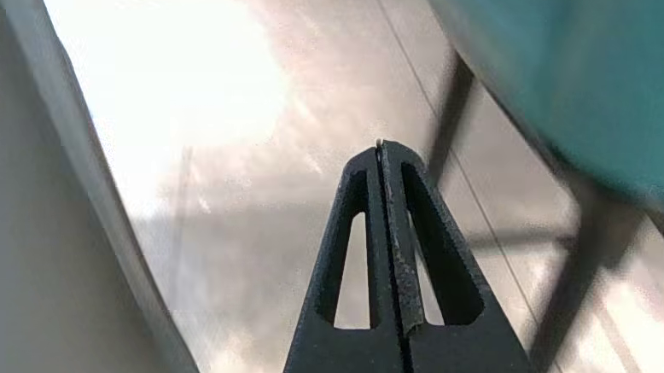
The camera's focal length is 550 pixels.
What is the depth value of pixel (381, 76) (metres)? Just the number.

1.54

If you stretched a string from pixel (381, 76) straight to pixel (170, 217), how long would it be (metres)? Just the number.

0.73

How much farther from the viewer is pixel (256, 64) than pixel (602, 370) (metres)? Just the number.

0.74

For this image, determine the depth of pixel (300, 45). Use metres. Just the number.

1.69

